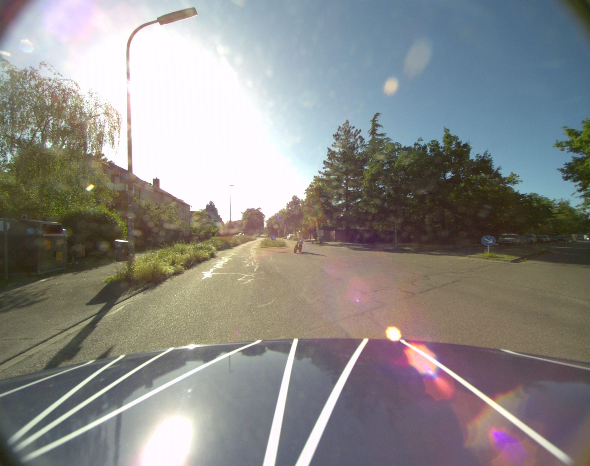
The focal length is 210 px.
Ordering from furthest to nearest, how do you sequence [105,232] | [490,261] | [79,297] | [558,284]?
[490,261] → [105,232] → [558,284] → [79,297]

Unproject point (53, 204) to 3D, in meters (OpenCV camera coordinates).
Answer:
(-9.84, -1.24, 8.41)

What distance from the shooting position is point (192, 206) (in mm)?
37426

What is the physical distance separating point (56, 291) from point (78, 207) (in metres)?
6.14

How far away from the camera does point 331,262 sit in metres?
11.5

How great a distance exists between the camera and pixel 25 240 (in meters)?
6.18

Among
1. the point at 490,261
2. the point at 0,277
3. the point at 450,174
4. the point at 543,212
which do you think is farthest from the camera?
the point at 543,212

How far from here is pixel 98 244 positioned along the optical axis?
10524mm

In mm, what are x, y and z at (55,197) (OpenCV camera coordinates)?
(-9603, -1495, 8257)

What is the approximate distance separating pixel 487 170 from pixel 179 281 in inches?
1268

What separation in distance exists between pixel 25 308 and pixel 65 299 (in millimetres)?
639

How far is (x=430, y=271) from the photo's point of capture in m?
9.01

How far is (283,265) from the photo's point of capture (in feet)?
34.1

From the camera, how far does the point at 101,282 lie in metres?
6.59

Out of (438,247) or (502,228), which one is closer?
(438,247)

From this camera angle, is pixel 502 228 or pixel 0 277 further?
pixel 502 228

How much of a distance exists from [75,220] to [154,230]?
12355mm

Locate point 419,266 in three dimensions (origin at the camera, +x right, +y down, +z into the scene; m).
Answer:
(6.14, 1.54, 10.29)

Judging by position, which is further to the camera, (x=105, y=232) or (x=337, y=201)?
(x=337, y=201)

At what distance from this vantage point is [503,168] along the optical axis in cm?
2593

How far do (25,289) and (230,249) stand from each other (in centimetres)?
1584

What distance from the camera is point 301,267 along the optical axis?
9.88 metres

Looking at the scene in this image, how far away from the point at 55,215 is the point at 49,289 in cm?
679
